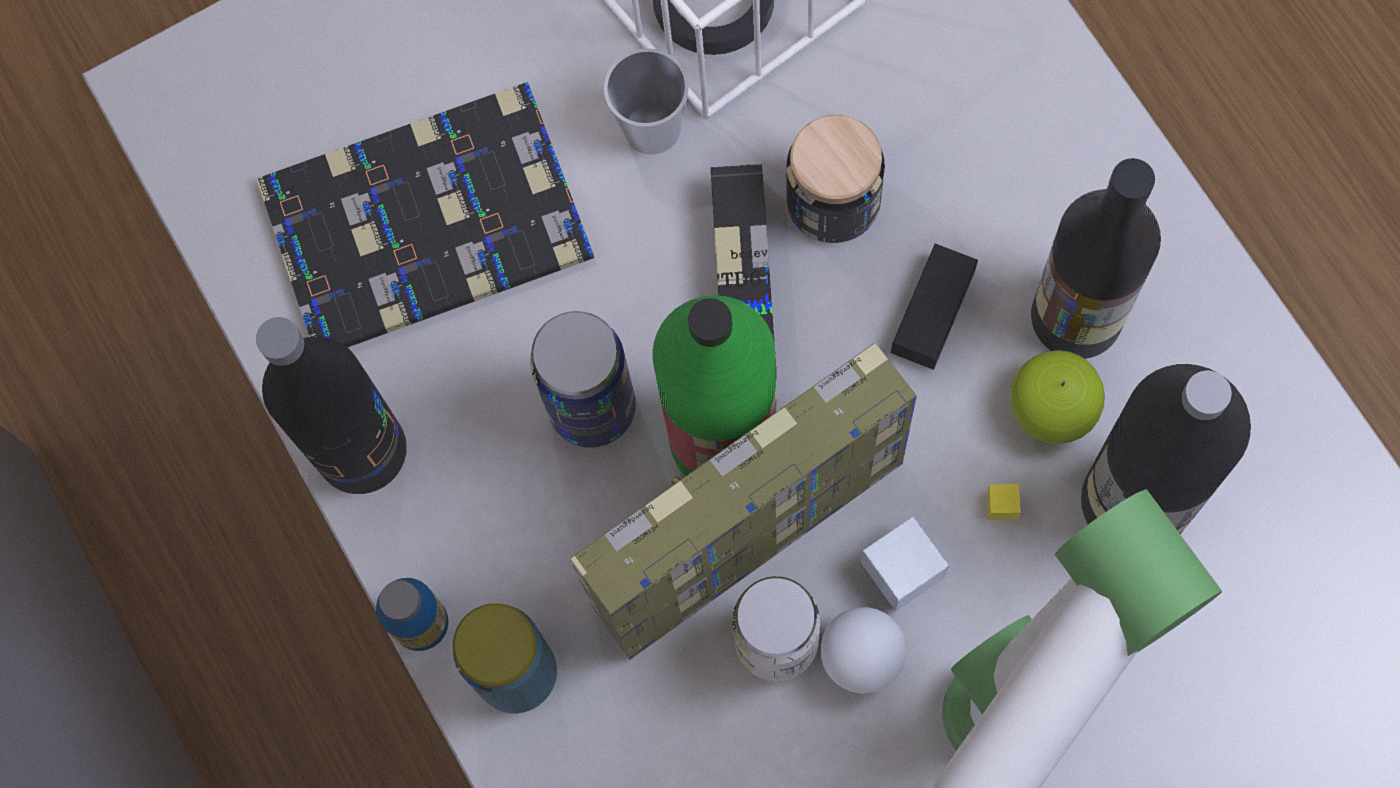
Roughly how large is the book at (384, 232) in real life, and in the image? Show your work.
Actual size ≈ 24.5 cm
Edges: (286, 268), (561, 170)
Size in pixels = sqrt((561 - 286)^2 + (268 - 170)^2) = 292 px
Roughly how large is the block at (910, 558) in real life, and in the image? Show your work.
Actual size ≈ 5.4 cm
Edges: (876, 583), (932, 543)
Size in pixels = sqrt((932 - 876)^2 + (583 - 543)^2) = 69 px
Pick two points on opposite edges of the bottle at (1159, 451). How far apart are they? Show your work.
Actual size ≈ 8.4 cm
Edges: (1113, 426), (1219, 485)
Size in pixels = sqrt((1219 - 1113)^2 + (485 - 426)^2) = 121 px
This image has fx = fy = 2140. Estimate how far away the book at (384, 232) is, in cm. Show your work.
Distance from the camera = focal length * actual size / size in pixels = 2140 * 24.5 / 292 = 179.6 cm
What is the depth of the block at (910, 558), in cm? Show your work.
Distance from the camera = focal length * actual size / size in pixels = 2140 * 5.4 / 69 = 167.5 cm
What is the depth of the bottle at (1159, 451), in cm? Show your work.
Distance from the camera = focal length * actual size / size in pixels = 2140 * 8.4 / 121 = 148.6 cm
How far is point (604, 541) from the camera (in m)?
1.528
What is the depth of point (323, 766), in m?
2.399
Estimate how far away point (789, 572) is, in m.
1.720
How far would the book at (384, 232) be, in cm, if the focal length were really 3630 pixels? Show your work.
Distance from the camera = focal length * actual size / size in pixels = 3630 * 24.5 / 292 = 304.6 cm
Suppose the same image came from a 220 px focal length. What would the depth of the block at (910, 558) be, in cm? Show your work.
Distance from the camera = focal length * actual size / size in pixels = 220 * 5.4 / 69 = 17.2 cm
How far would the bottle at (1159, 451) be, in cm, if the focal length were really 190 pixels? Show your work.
Distance from the camera = focal length * actual size / size in pixels = 190 * 8.4 / 121 = 13.2 cm
